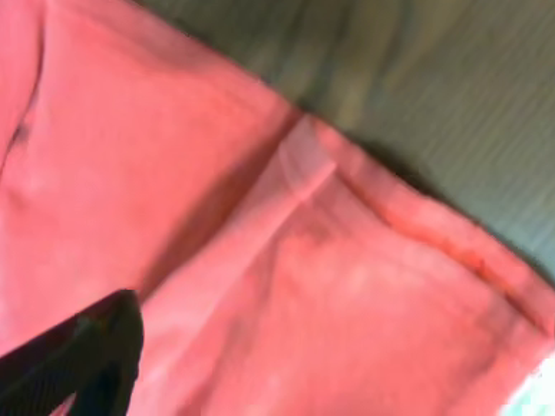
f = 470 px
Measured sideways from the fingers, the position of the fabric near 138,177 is ten centimetres left.
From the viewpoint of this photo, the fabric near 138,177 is twenty-two centimetres away.
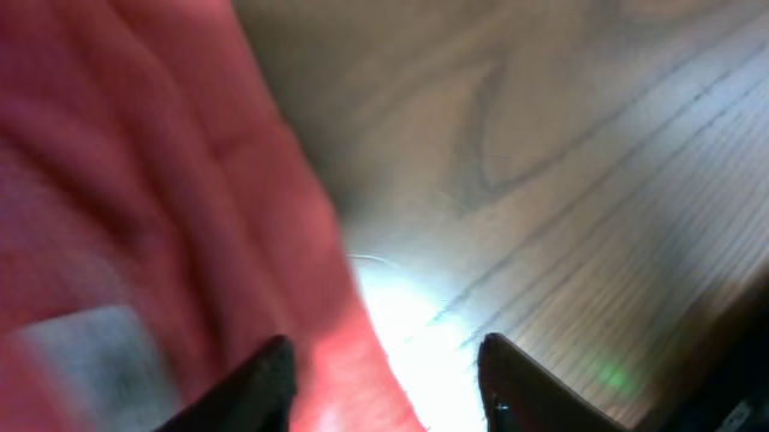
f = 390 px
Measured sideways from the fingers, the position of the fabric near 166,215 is seven centimetres left.
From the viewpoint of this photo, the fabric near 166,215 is thirteen centimetres away.
